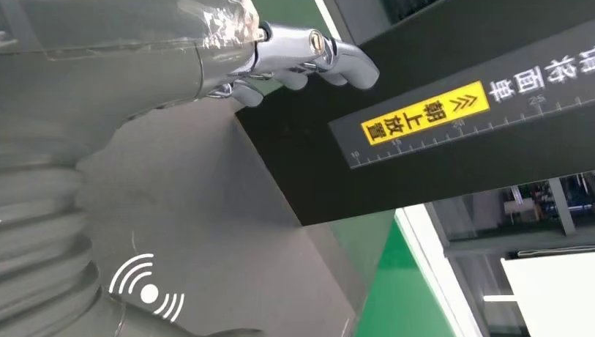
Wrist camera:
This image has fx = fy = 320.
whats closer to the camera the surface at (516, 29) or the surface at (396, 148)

The nearer one is the surface at (516, 29).

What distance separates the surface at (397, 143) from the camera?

I'd estimate 264 mm.

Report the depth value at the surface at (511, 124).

Around 219 mm.

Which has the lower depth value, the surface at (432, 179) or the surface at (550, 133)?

The surface at (550, 133), it seems.

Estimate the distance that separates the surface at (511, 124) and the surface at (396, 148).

~83 mm

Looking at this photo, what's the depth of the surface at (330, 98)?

Its depth is about 272 mm.

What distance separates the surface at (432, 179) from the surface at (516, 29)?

That's roughly 121 mm.

